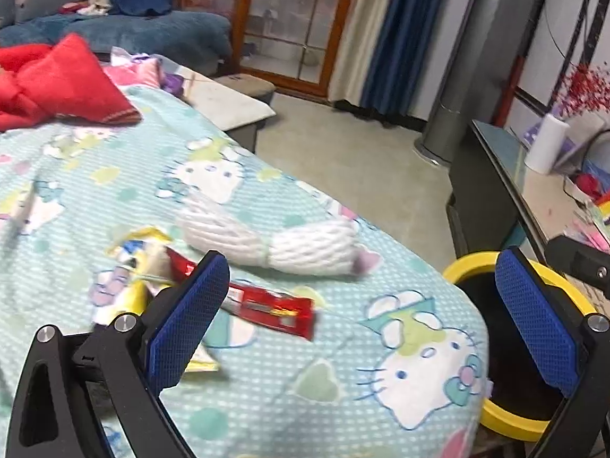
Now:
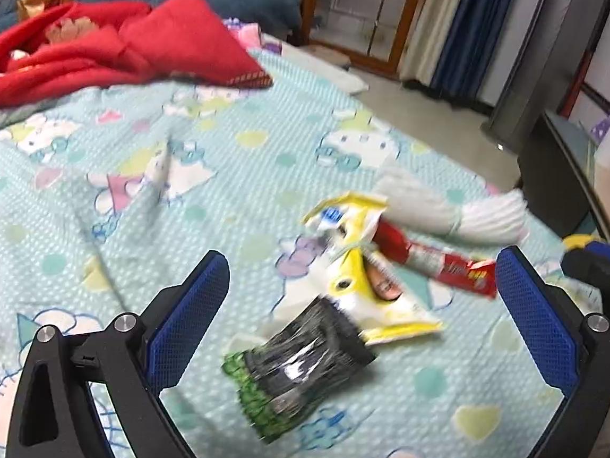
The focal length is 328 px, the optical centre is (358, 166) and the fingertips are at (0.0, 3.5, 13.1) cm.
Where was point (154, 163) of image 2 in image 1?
[17, 202]
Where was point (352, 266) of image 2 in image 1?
[135, 299]
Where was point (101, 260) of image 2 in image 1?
out of view
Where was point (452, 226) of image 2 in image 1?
[260, 258]
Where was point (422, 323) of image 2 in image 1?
[194, 361]
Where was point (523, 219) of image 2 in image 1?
[355, 247]
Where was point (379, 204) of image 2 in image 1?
[168, 237]
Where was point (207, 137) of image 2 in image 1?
[69, 176]
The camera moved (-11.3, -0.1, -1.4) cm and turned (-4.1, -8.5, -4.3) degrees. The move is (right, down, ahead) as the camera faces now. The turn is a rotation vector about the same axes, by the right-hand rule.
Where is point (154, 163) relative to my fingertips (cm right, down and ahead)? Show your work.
Same point in image 1: (17, 202)
Lens distortion: too large to triangulate
Estimated depth ≈ 22.8 cm
Right of the camera ≈ -16.5 cm
Down from the camera ≈ -0.3 cm
From the fingertips = (right, down, depth) - fingertips = (-16.5, -0.3, 22.8) - (0.0, 3.5, 13.1) = (-16.5, -3.8, 9.7) cm
Between the fingers? no
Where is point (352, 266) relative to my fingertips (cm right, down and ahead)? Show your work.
Same point in image 1: (135, 299)
Lens distortion: too large to triangulate
Estimated depth ≈ 18.8 cm
Right of the camera ≈ -0.3 cm
Down from the camera ≈ 5.9 cm
From the fingertips = (right, down, depth) - fingertips = (-0.3, 5.9, 18.8) - (0.0, 3.5, 13.1) = (-0.3, 2.4, 5.7) cm
Between the fingers? no
